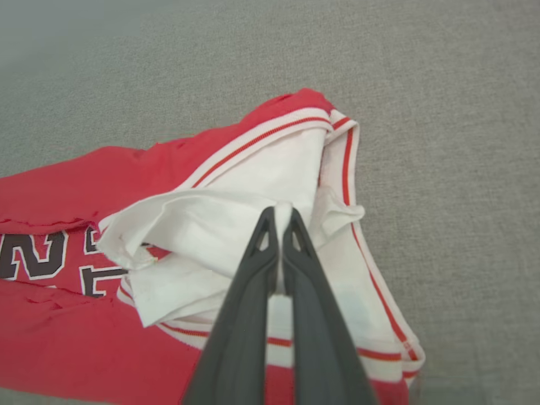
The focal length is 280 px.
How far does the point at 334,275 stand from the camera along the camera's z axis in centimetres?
14.0

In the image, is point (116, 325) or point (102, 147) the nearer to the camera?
point (116, 325)

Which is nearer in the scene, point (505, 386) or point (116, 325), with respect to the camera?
point (505, 386)

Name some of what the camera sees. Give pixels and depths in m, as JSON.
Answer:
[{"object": "garment", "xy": [64, 191], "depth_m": 0.210}]

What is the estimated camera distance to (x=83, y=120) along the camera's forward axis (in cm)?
26.3

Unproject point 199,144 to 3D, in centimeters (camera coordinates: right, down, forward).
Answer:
(-4.6, -3.9, 18.4)

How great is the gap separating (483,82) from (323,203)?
0.138 metres

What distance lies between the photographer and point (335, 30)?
0.718 ft

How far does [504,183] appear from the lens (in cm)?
14.7

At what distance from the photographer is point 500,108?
161mm

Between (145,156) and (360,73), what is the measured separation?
0.167 m

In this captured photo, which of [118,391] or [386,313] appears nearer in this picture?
[386,313]

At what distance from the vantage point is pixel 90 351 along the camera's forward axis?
173mm

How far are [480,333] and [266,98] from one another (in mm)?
197

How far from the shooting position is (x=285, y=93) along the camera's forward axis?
8.08 inches

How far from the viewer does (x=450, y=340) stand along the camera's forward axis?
134 millimetres

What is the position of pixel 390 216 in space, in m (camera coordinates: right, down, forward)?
(0.070, 0.008, 0.157)

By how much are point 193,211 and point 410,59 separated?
18.2cm
